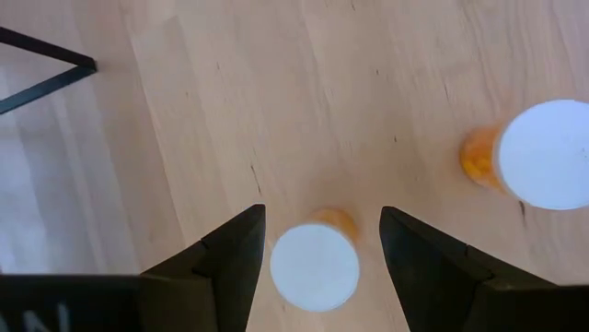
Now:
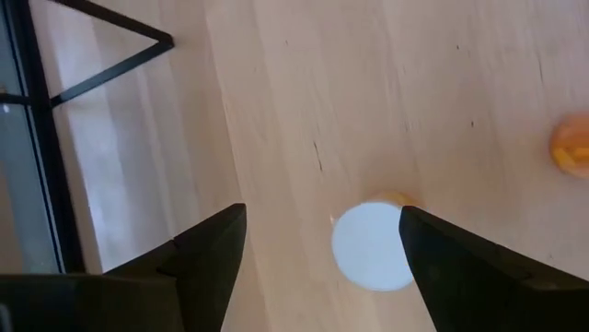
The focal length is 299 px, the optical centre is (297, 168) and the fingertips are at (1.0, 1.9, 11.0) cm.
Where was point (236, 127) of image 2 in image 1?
[169, 153]
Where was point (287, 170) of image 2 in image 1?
[226, 194]
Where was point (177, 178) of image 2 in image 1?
[105, 210]
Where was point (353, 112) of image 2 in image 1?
[287, 134]
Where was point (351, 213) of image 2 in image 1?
[290, 234]
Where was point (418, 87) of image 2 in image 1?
[345, 107]
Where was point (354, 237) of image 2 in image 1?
[292, 260]
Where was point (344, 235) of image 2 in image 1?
[284, 258]
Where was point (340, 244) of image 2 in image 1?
[278, 267]
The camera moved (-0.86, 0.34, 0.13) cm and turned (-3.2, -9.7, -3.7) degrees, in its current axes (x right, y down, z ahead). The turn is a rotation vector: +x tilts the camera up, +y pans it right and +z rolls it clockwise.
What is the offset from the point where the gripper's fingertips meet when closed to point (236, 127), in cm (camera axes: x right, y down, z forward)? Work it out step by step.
In image 1: (169, 153)
Lens distortion: small
Without the rotation = (169, 153) rotated by (3.2, 9.7, 3.7) degrees = (227, 131)
Shift in x = 227 - 236 = -9 px, too small to triangulate
Depth ≈ 25.0 cm
Right of the camera = (x - centre x) * depth / focal length = (236 - 297) * 25.0 / 299 = -5.1 cm
Down from the camera = (y - centre y) * depth / focal length = (127 - 168) * 25.0 / 299 = -3.4 cm
Offset = (right, down, depth) - fingertips = (-5.1, -3.4, 25.0) - (1.0, 1.9, 11.0) = (-6.1, -5.3, 14.0) cm
Would the fingertips close on that exact spot? no
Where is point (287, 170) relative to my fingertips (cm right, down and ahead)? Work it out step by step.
In image 1: (226, 194)
Lens distortion: small, but the parallax is too slight for a reliable depth
Depth ≈ 23.4 cm
Right of the camera = (x - centre x) * depth / focal length = (287 - 297) * 23.4 / 299 = -0.8 cm
Down from the camera = (y - centre y) * depth / focal length = (170 - 168) * 23.4 / 299 = 0.2 cm
Offset = (right, down, depth) - fingertips = (-0.8, 0.2, 23.4) - (1.0, 1.9, 11.0) = (-1.8, -1.7, 12.4) cm
Would the fingertips close on that exact spot? no
